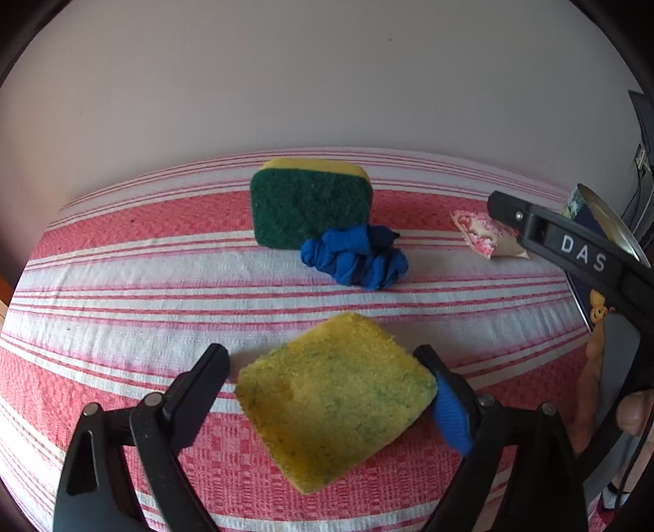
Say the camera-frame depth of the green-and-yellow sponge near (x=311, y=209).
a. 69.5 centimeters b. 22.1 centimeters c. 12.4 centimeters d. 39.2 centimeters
c. 12.4 centimeters

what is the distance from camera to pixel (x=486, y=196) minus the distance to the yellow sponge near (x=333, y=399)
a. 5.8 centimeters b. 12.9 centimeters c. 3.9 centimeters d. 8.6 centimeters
b. 12.9 centimeters

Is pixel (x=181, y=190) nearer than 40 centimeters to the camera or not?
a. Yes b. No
a. Yes

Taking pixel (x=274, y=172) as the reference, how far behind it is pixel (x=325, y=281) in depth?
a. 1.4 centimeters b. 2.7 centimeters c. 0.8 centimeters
b. 2.7 centimeters

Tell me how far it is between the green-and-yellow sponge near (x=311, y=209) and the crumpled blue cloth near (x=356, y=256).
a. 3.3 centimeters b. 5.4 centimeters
a. 3.3 centimeters

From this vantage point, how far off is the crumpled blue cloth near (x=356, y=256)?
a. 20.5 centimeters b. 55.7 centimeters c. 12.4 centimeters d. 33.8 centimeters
c. 12.4 centimeters

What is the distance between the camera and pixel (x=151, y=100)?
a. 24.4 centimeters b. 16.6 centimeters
b. 16.6 centimeters

